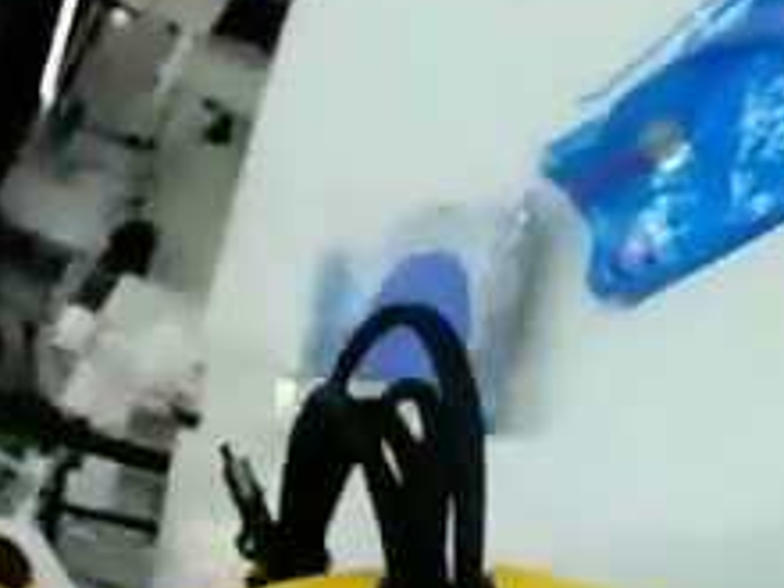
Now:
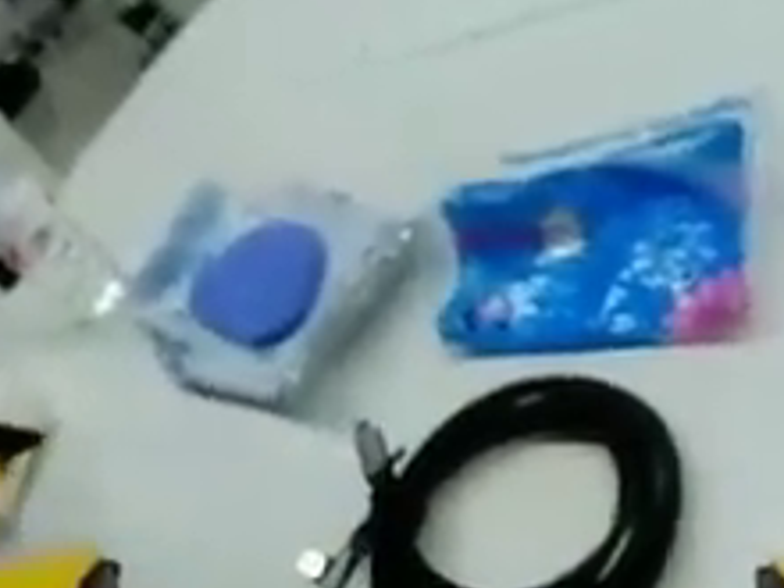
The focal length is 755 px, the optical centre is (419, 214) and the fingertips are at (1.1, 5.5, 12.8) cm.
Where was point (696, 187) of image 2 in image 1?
[769, 39]
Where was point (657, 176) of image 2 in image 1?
[729, 46]
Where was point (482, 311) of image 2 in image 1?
[625, 255]
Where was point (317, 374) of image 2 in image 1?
[501, 382]
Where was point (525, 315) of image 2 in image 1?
[665, 239]
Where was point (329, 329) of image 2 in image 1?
[494, 335]
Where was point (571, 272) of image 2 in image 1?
[689, 179]
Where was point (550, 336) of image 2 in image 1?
[696, 250]
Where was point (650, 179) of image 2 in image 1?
[724, 53]
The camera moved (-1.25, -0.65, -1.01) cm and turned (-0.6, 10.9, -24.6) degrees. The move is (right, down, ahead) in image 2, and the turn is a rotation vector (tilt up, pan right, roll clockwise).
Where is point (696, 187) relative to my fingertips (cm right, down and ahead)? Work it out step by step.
Same point in image 1: (769, 39)
Lens distortion: too large to triangulate
Depth ≈ 26.0 cm
Right of the camera ≈ 10.0 cm
Down from the camera ≈ -1.0 cm
Offset = (right, down, depth) − fingertips = (10.0, -1.0, 26.0) − (1.1, 5.5, 12.8) = (8.9, -6.5, 13.2) cm
Between the fingers? no
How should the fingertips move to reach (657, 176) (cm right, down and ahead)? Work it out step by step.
Same point in image 1: (729, 46)
Lens distortion: too large to triangulate
Depth ≈ 27.1 cm
Right of the camera ≈ 8.9 cm
Down from the camera ≈ -1.4 cm
Offset = (right, down, depth) − fingertips = (8.9, -1.4, 27.1) − (1.1, 5.5, 12.8) = (7.8, -6.9, 14.3) cm
Between the fingers? no
